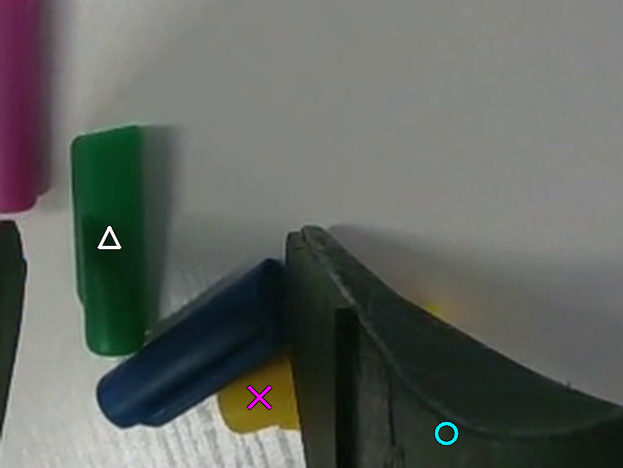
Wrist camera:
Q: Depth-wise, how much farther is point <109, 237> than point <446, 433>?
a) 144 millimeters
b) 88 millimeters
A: b
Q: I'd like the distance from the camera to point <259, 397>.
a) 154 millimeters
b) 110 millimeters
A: a
